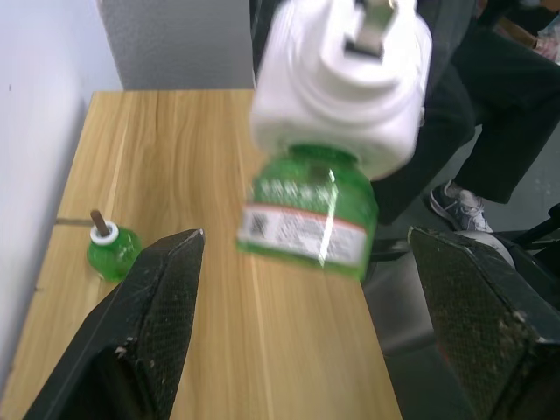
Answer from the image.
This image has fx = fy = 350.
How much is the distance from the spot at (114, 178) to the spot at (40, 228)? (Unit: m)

0.089 metres

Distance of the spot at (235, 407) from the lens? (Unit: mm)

255 millimetres

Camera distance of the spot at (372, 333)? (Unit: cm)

29.8 centimetres

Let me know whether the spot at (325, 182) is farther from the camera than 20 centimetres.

No

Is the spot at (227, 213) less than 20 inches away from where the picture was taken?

Yes

